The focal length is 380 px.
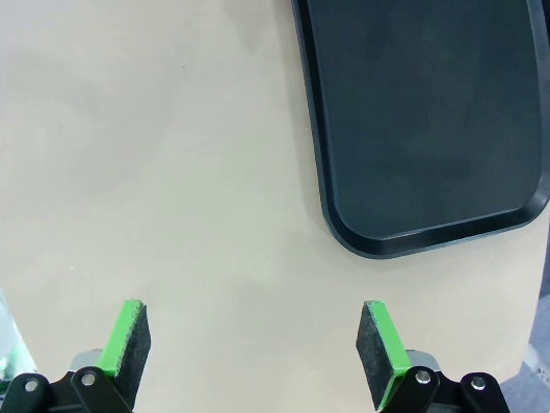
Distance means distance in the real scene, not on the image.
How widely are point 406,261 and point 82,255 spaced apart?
0.302 metres

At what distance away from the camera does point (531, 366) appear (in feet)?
2.209

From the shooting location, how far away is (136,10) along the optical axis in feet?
0.855

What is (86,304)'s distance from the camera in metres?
0.320

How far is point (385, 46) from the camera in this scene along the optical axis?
0.286 metres

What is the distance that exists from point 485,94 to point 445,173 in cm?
8.7

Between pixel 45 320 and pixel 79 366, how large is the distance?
30.3 cm

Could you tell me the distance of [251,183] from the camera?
0.308 m

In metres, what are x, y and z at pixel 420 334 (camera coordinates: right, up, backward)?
(0.158, -0.136, -0.367)

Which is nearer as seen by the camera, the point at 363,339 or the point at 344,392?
the point at 363,339

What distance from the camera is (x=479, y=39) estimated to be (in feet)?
0.953

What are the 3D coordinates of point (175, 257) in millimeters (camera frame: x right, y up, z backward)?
(-87, -44, -317)

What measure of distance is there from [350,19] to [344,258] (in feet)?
0.680

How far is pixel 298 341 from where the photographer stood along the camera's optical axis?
35.2 cm

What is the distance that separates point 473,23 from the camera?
11.26 inches

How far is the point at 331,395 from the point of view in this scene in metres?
0.377

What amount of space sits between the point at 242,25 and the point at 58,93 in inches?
6.41

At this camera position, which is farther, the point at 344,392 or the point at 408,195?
the point at 344,392

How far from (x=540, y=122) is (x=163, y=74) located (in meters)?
0.367

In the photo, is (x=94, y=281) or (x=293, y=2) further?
(x=94, y=281)

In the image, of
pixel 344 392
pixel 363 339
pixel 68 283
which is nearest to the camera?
pixel 363 339

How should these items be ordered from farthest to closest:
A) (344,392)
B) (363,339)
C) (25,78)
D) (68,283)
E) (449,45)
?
(344,392) > (68,283) > (449,45) > (25,78) > (363,339)

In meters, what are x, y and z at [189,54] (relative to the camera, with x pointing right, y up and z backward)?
(-0.066, 0.121, -0.276)
